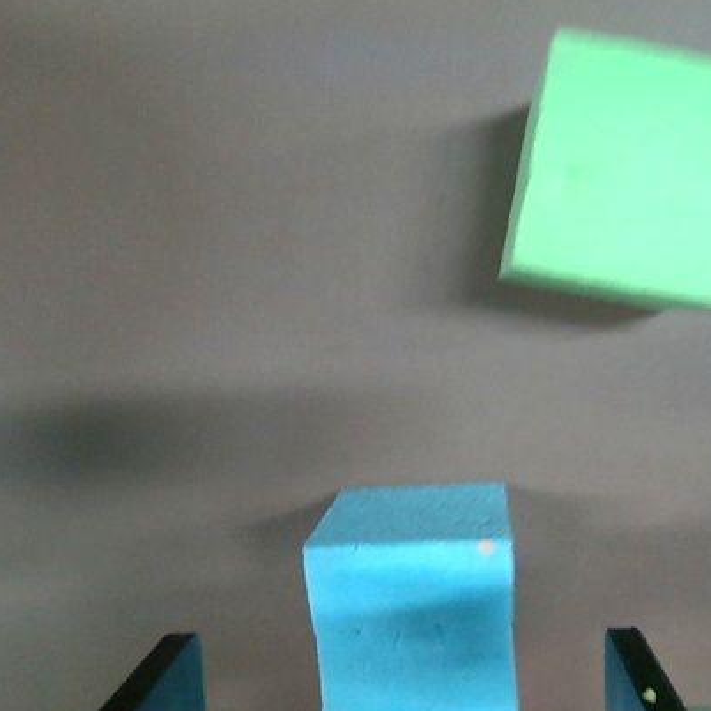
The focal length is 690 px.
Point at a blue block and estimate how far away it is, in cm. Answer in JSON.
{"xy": [409, 565], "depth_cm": 18.0}
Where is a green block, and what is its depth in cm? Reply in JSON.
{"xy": [649, 144], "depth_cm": 17.3}
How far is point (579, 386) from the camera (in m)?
0.239
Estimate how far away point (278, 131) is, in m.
0.231
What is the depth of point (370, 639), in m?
0.183
